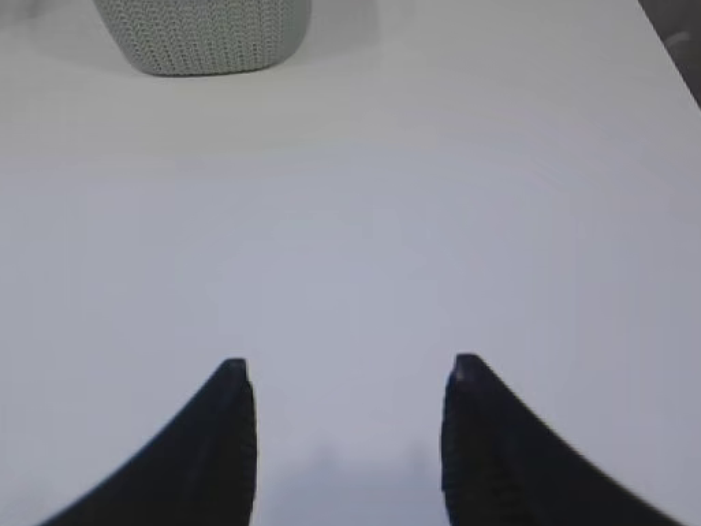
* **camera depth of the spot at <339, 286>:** 39.1 cm
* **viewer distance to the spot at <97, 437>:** 34.0 cm
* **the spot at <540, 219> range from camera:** 42.0 cm
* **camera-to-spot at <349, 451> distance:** 33.6 cm
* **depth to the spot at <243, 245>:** 40.8 cm
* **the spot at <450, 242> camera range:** 41.0 cm
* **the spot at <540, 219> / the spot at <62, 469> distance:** 30.1 cm
